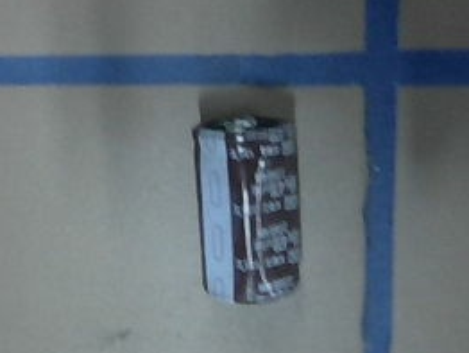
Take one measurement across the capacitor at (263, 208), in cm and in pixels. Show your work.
Real size: about 3.0 cm
Endpoints: (199, 211), (299, 207)
Size in pixels = sqrt((299 - 199)^2 + (211 - 207)^2) = 100 px
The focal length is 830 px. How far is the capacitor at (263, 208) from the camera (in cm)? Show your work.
Distance from the camera = focal length * real size / size in pixels = 830 * 3.0 / 100 = 24.9 cm
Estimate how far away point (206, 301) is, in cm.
27.9
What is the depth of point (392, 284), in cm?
26.4
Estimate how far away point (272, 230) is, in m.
0.244
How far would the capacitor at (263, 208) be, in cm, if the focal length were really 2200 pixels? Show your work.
Distance from the camera = focal length * real size / size in pixels = 2200 * 3.0 / 100 = 66.0 cm
